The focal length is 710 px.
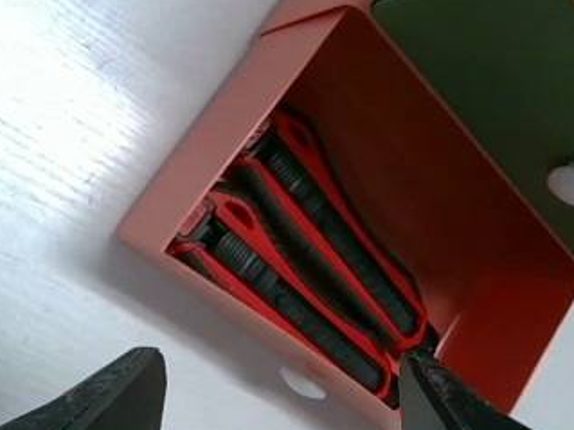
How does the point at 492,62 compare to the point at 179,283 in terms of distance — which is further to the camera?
the point at 179,283

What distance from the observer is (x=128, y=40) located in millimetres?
281

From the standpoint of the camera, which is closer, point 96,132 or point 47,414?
point 47,414

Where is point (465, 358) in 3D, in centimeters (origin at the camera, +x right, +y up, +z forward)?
(9.2, -7.4, 35.5)

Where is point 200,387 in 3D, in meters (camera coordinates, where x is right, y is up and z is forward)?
(-0.037, -0.075, 0.301)

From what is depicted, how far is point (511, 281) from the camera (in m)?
0.362

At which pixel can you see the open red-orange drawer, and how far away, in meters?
[472, 200], 0.360 meters

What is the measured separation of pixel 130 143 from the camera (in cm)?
28.2

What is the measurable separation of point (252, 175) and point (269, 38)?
0.055 m

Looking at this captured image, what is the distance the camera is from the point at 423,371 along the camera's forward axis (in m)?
0.127

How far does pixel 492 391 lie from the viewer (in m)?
0.331

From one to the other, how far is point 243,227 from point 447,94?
0.095 meters

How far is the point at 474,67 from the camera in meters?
0.235

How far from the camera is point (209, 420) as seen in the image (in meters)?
0.305

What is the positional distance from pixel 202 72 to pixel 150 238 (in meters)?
0.085

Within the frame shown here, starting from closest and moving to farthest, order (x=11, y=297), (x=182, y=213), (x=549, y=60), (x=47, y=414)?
(x=47, y=414) < (x=549, y=60) < (x=182, y=213) < (x=11, y=297)

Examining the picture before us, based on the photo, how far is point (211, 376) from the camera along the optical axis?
304mm

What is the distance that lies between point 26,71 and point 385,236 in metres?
0.177
